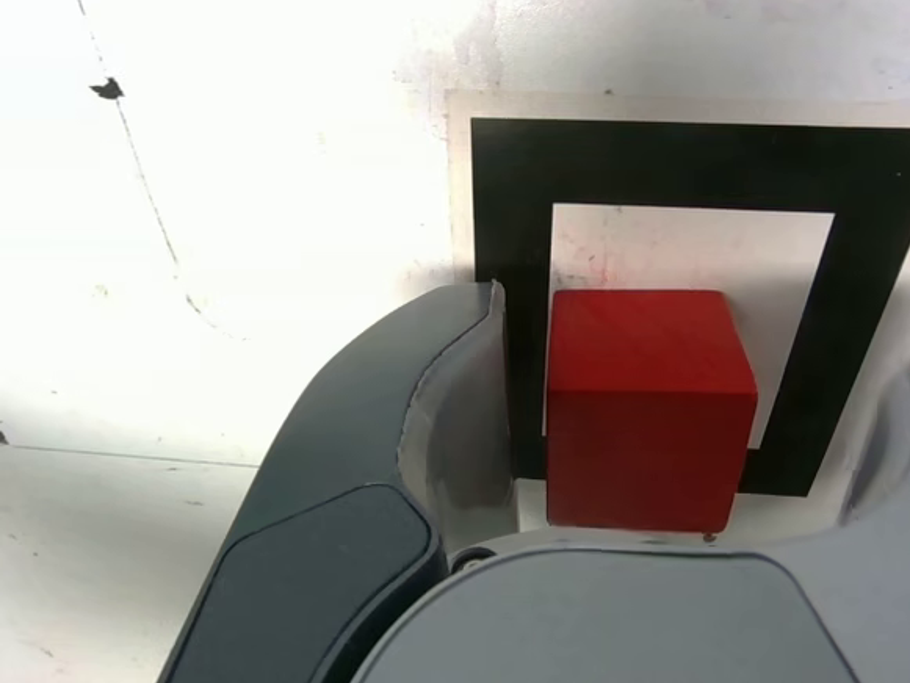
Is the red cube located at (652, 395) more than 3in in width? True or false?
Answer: false
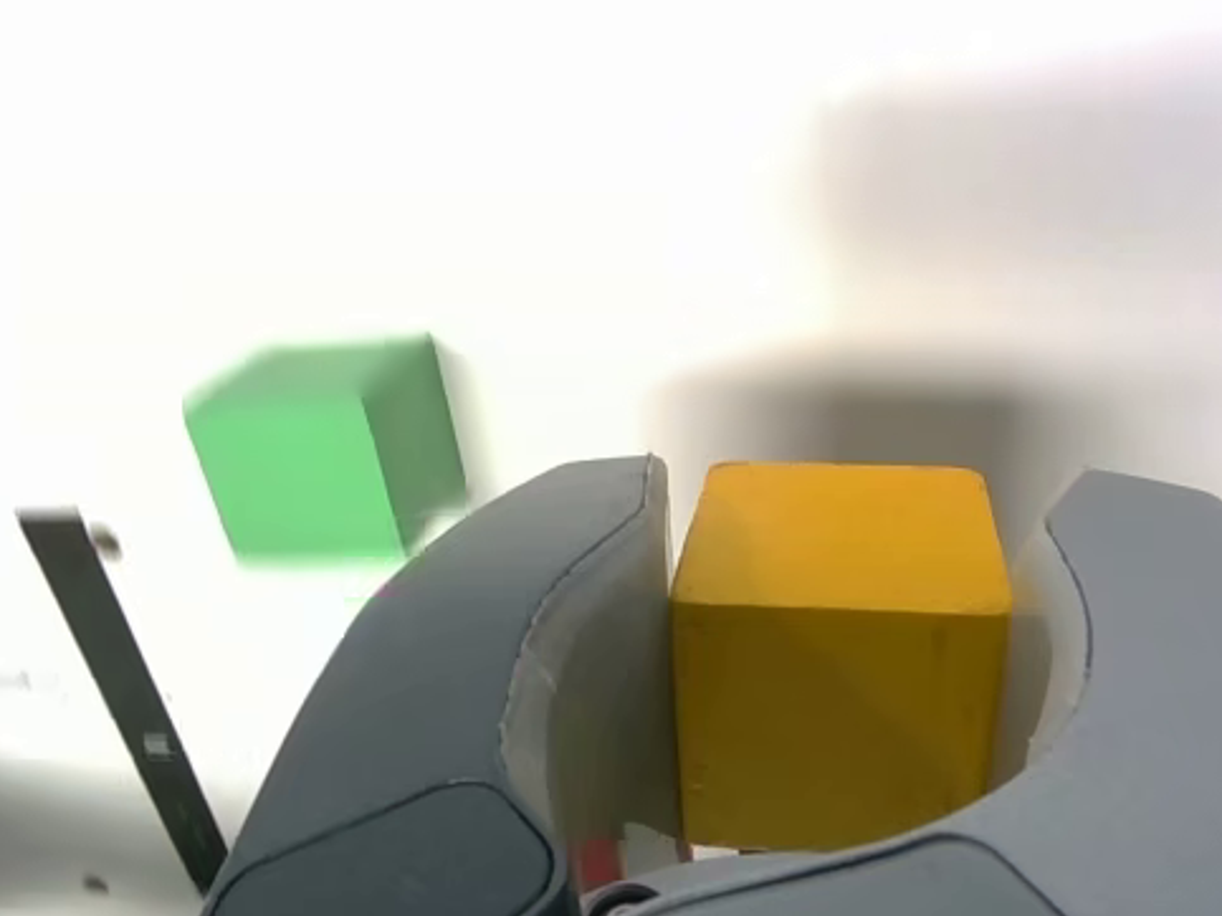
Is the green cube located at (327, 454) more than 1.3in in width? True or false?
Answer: true
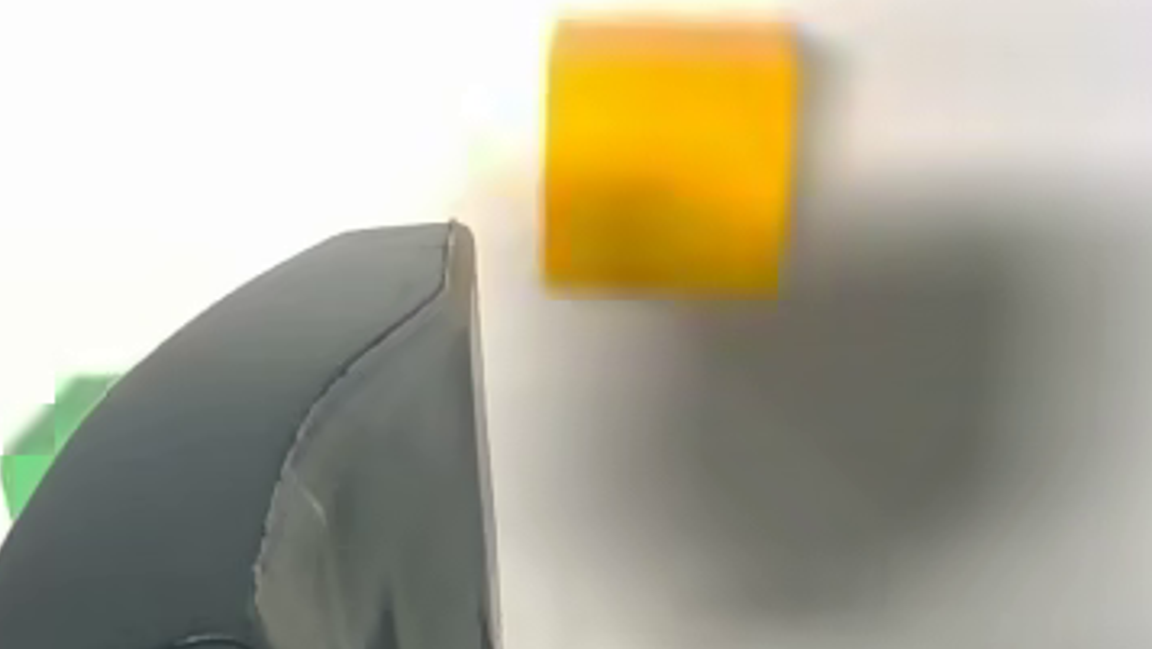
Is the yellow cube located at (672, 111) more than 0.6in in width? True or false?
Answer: true
